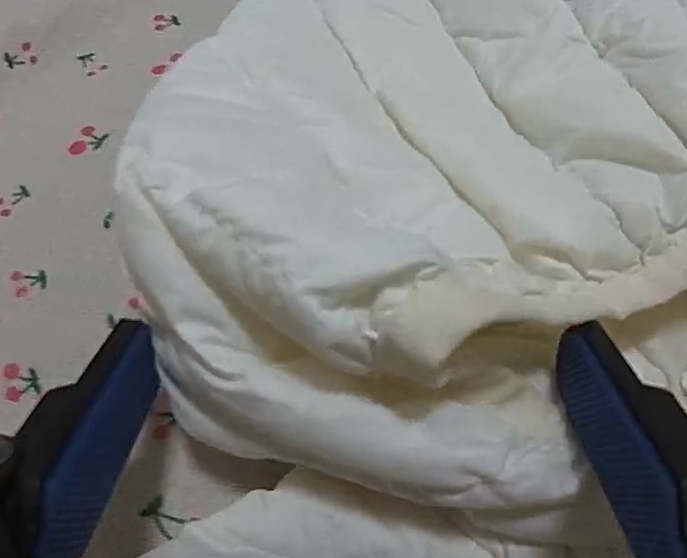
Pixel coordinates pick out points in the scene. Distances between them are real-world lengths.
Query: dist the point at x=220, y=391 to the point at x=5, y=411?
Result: 5.5 centimetres
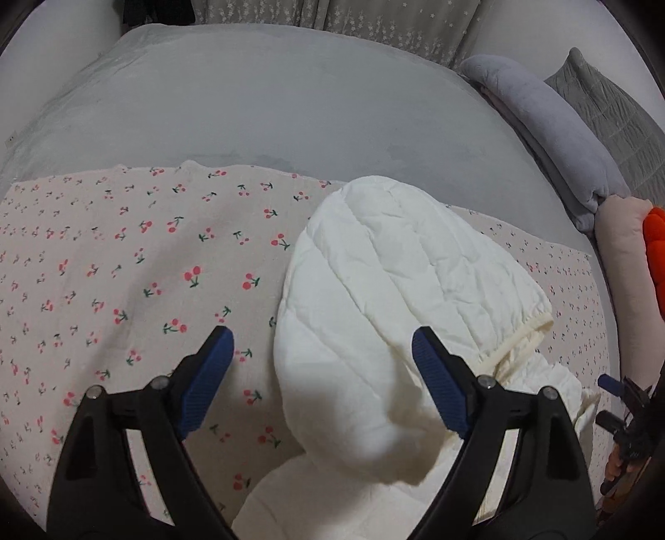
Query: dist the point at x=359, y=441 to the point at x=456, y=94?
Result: 81.3 centimetres
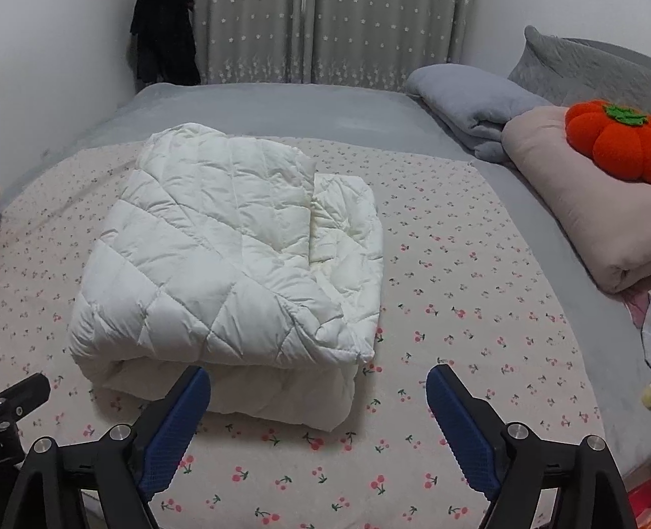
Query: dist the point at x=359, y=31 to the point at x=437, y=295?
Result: 249.1 centimetres
